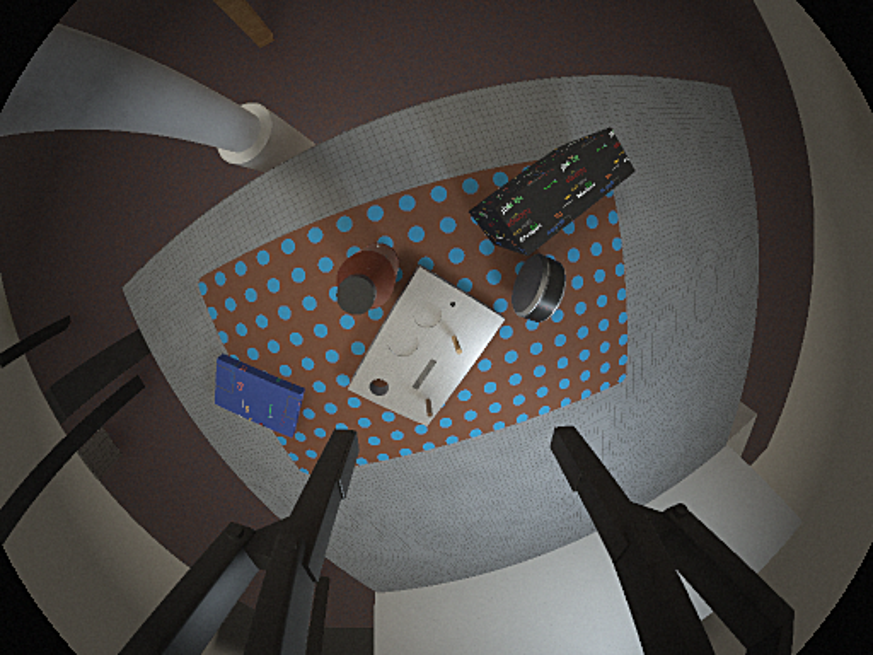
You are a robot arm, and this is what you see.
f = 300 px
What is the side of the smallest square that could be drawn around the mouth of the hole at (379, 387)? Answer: about 1 inch
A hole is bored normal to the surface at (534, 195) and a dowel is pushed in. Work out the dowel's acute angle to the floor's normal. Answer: about 1 deg
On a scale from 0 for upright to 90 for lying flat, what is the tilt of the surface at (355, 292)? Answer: about 90 deg
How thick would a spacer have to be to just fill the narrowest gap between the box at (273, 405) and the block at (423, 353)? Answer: about 3 inches
